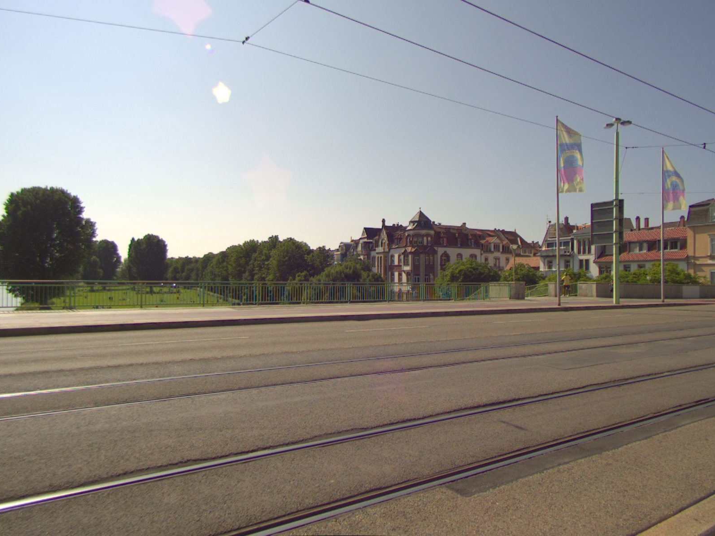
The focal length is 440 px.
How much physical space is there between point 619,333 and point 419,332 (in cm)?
493

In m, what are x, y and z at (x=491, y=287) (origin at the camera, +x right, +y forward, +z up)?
(9.47, 31.53, -1.38)

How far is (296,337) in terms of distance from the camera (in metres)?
10.5

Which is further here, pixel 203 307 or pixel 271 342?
pixel 203 307

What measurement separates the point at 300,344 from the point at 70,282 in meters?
11.7

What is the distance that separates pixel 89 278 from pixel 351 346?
13.1 metres

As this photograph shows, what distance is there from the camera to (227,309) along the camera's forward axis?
15825mm

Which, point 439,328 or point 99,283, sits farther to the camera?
point 99,283

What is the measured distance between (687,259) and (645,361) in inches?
2361

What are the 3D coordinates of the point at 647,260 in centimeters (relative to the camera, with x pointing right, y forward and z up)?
(3319, 5156, 82)

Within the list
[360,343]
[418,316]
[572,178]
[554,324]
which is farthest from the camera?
[572,178]

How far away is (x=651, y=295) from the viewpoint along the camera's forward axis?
115 ft

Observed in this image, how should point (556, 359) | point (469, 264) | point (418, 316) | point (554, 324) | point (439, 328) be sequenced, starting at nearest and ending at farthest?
point (556, 359)
point (439, 328)
point (554, 324)
point (418, 316)
point (469, 264)

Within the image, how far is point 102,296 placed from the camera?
16695 millimetres

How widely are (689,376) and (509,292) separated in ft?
76.4

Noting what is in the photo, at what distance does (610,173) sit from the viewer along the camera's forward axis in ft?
89.4

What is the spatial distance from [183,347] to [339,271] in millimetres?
38041

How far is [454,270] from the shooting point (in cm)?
7433

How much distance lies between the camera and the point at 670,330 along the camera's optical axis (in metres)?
12.1

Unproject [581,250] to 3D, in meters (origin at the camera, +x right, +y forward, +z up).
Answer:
(34.49, 69.23, 2.62)

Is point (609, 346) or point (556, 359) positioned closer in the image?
point (556, 359)

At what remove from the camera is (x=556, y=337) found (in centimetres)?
1025

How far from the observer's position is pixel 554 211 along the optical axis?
24.3 m
